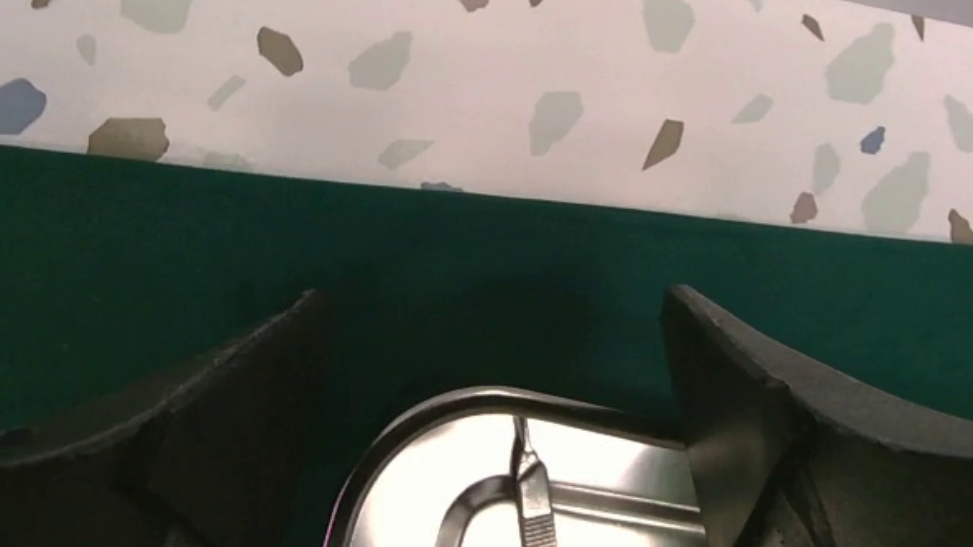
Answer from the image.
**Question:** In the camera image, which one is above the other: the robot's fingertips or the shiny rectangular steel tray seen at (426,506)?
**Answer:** The robot's fingertips

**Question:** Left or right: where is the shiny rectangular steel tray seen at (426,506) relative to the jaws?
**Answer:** Left

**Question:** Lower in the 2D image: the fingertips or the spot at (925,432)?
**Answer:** The spot at (925,432)

